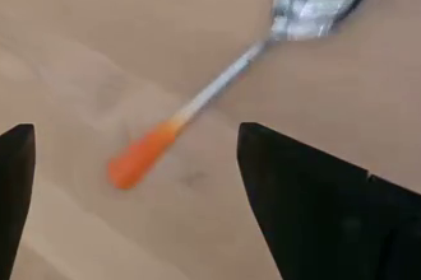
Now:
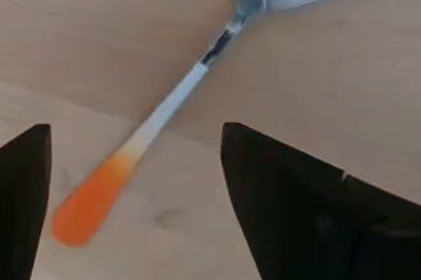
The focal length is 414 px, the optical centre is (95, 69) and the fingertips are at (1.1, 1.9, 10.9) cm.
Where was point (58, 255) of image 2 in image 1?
[104, 195]
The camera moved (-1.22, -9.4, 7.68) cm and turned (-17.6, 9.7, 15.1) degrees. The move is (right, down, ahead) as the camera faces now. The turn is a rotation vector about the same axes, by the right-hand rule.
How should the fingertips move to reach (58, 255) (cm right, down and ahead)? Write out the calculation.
Match in image 1: (104, 195)
Lens distortion: small
With the camera's turn undone = (104, 195) rotated by (17.6, -9.7, -15.1) degrees = (50, 68)
Parallax in y = 68 - 255 = -187 px
Pixels from centre = 68 - 69 = -1 px
Depth = (focal length · move down - pixels from centre · move ahead) / parallax = (414 · (-9.4) - (-1) · 7.68) / (-187) = (-3891.6 - (-7.68)) / (-187) = -3883.92 / (-187) = 20.8 cm
Right of the camera = (x - centre x) · depth / focal length = (58 - 95) · 20.8 / 414 = -1.9 cm
Down from the camera = (y - centre y) · depth / focal length = (255 - 69) · 20.8 / 414 = 9.3 cm
Offset = (right, down, depth) - fingertips = (-1.9, 9.3, 20.8) - (1.1, 1.9, 10.9) = (-3.0, 7.4, 9.9) cm
Between the fingers? no
